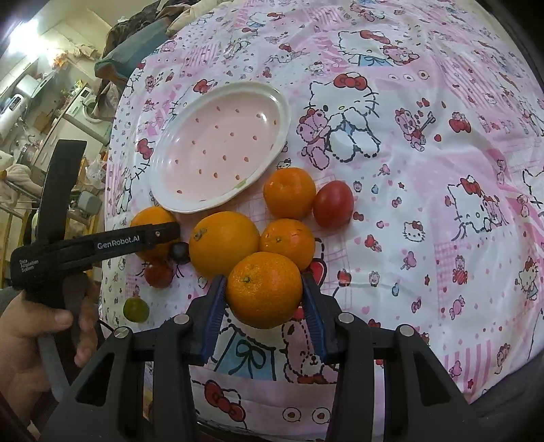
Question: Would you mind estimating how wide the red fruit at pixel (333,201) is in centimeters?
Answer: Looks like 3.2 cm.

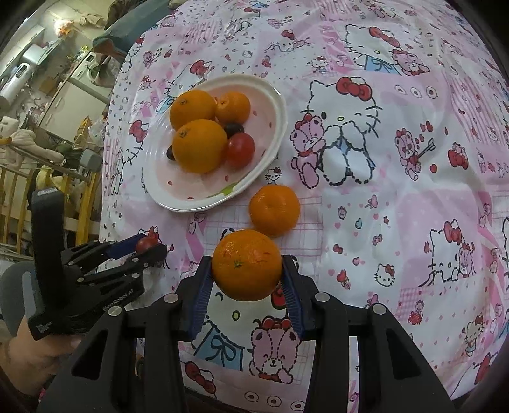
Question: Would you mind estimating how wide the red cherry tomato at pixel (241,144) is in centimeters?
Answer: Looks like 2.7 cm.

